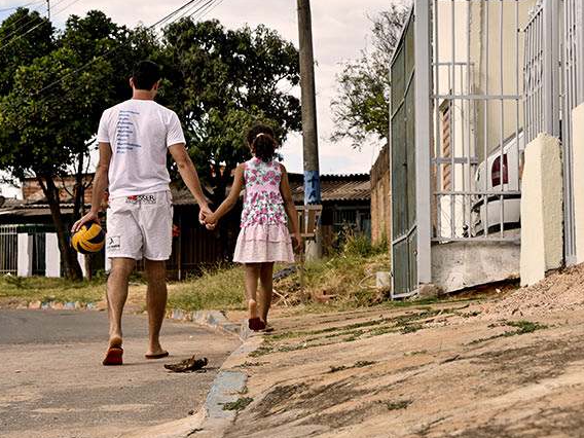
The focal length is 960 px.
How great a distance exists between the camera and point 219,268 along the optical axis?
20501 millimetres

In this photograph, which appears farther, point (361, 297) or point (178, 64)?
point (178, 64)

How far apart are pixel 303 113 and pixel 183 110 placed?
12.8m

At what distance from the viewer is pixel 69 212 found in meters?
37.1

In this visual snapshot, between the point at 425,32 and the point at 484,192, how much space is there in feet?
5.40

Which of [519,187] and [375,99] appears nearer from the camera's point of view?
[519,187]

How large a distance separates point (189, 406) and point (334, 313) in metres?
4.79

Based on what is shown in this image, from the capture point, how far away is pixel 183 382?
5.43 m

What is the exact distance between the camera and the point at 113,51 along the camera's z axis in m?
28.1

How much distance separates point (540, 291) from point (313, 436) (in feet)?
11.6

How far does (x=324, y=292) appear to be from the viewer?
12.2 meters

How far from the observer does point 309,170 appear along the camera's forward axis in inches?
687

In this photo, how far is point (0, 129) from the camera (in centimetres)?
2617

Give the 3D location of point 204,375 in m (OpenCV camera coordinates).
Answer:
(-0.52, 0.93, 5.73)

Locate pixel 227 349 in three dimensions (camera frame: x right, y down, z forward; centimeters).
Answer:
(-51, 102, 762)

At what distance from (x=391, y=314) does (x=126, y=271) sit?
7.75ft

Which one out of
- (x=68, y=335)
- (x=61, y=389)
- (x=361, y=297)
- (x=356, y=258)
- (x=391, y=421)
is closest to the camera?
(x=391, y=421)

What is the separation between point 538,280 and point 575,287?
5.54ft

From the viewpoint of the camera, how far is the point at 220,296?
13.8m

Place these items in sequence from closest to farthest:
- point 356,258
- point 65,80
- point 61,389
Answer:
point 61,389 < point 356,258 < point 65,80

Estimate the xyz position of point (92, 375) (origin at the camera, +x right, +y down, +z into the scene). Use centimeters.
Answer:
(-118, 93, 573)

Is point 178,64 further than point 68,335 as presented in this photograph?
Yes

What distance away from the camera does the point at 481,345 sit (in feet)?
12.5
